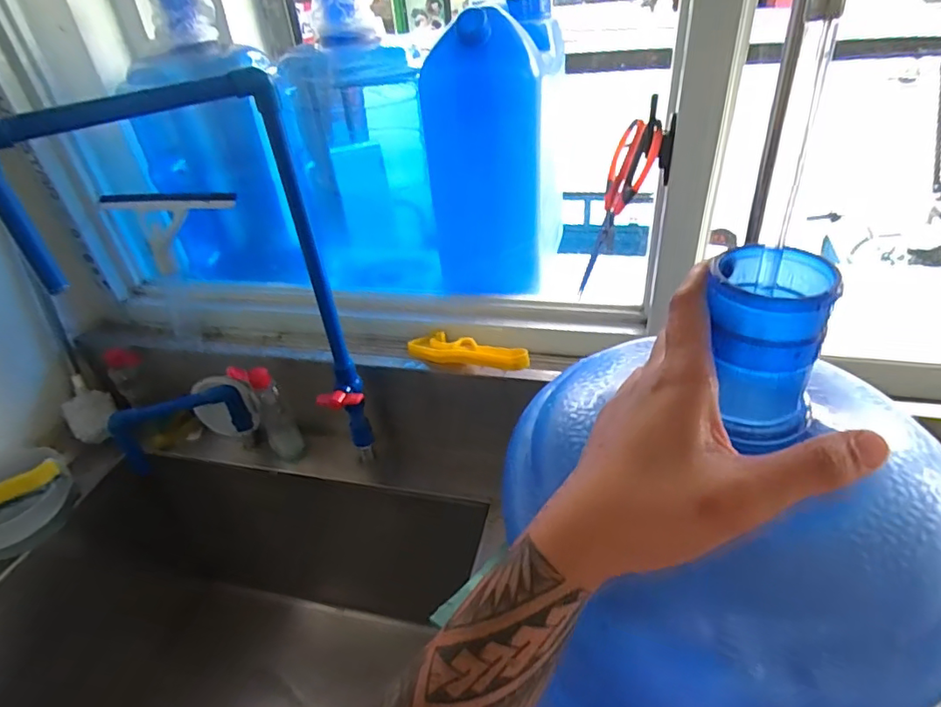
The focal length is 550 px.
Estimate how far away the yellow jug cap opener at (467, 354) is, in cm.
75.2
